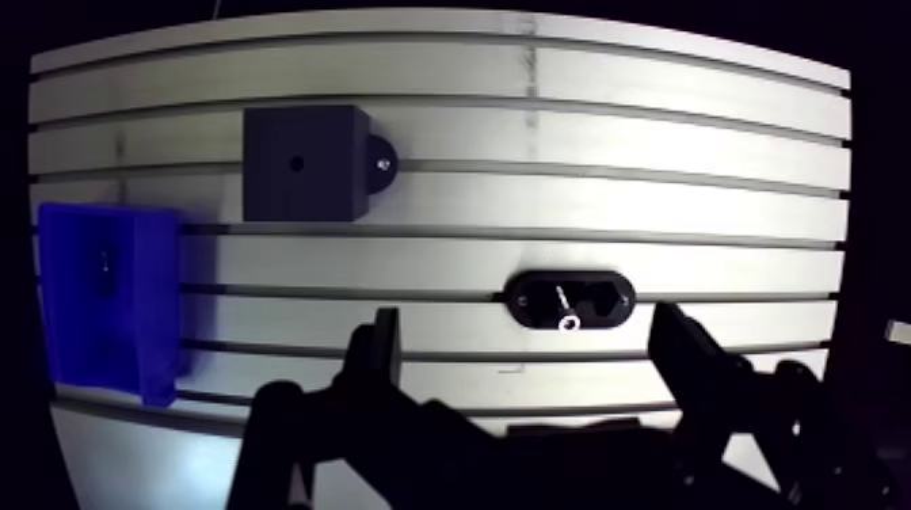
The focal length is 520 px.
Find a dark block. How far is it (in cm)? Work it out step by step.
Pixel: (334, 190)
Edges: (319, 106), (319, 221)
Span in the image = 221 - 106 = 115 px
Real span: about 7.3 cm
Distance = focal length * real span / span in the image = 520 * 7.3 / 115 = 33.0 cm
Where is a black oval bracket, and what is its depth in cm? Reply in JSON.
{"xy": [605, 292], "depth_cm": 37.7}
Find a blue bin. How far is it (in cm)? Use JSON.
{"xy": [143, 346], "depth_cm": 34.1}
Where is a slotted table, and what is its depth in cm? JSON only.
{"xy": [677, 148], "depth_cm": 38.1}
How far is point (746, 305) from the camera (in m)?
0.404
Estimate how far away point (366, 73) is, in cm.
37.5
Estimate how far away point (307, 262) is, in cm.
40.0
